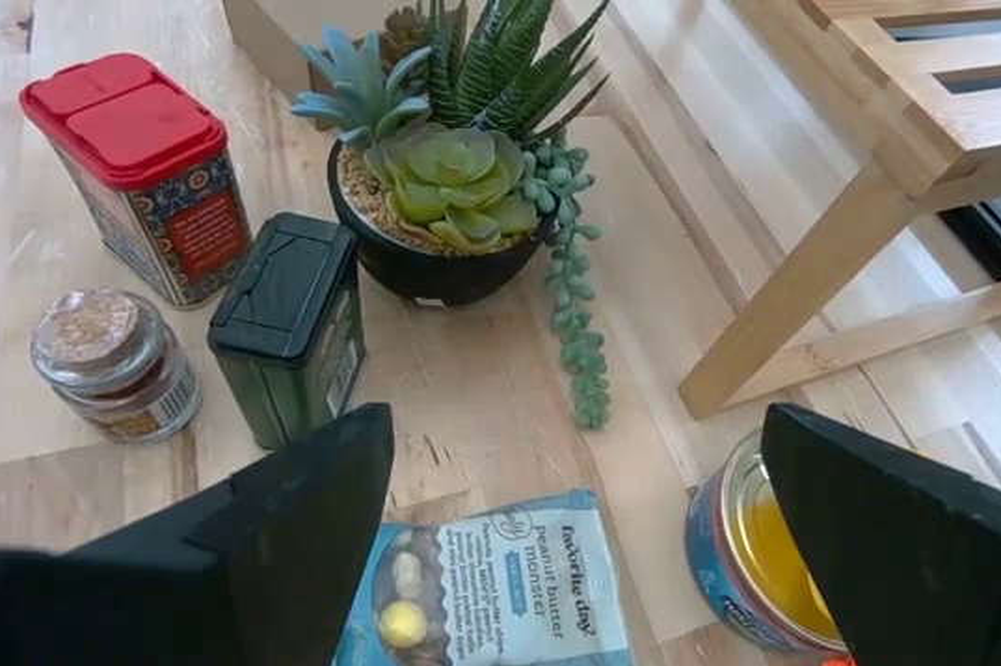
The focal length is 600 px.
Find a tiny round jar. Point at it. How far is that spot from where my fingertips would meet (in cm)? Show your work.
Where the fingertips would meet: pixel (585, 438), depth ≈ 10.9 cm
Tiny round jar: pixel (106, 352), depth ≈ 19.7 cm
Ahead = object depth − fingertip depth = 19.7 − 10.9 = 8.8 cm
Right of the fingertips ≈ -14.9 cm
Down from the fingertips ≈ -1.3 cm
Total distance = √(ahead² + right² + down²) = √(8.8² + (-14.9)² + (-1.3)²) = 17.4 cm
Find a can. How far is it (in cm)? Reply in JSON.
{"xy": [140, 140], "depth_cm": 21.6}
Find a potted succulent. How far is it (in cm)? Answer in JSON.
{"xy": [458, 177], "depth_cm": 24.2}
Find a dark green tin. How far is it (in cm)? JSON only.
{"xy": [283, 328], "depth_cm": 18.7}
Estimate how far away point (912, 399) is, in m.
0.33
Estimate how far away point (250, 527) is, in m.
0.06
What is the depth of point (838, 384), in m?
0.33
